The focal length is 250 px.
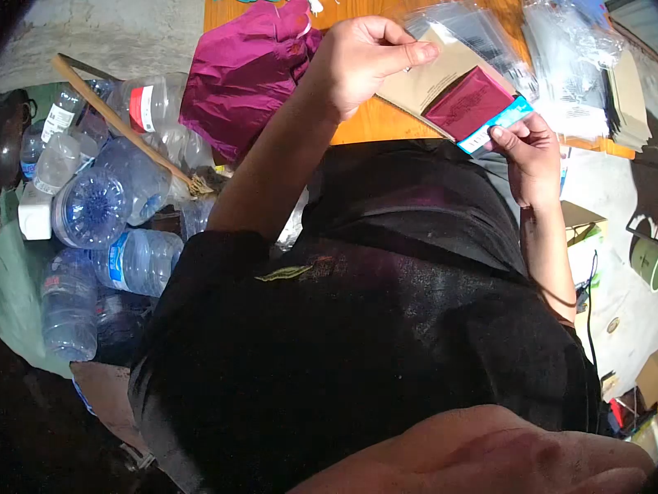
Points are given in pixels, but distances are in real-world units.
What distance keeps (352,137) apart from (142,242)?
3.029ft

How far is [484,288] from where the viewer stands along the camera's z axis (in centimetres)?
20.8

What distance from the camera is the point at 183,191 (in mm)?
929

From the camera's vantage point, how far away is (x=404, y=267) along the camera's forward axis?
21.8 cm

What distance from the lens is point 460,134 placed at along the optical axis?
256 mm

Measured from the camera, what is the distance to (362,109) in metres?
0.315

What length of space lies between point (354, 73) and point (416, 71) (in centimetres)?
7.9

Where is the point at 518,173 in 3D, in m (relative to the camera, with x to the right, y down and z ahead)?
(0.228, -0.087, 0.232)

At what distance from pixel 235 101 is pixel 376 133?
237mm

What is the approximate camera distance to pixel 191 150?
982mm

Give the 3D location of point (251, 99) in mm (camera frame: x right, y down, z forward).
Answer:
(-127, -232, 339)

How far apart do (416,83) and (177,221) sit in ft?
3.667

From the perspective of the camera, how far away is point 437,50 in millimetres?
158

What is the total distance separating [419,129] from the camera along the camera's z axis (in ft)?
1.006

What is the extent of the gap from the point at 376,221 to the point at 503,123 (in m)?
0.198

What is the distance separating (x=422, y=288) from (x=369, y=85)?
0.187 meters

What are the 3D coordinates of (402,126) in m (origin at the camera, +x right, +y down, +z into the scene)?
(0.101, -0.166, 0.312)

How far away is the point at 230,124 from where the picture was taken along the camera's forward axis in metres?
0.368
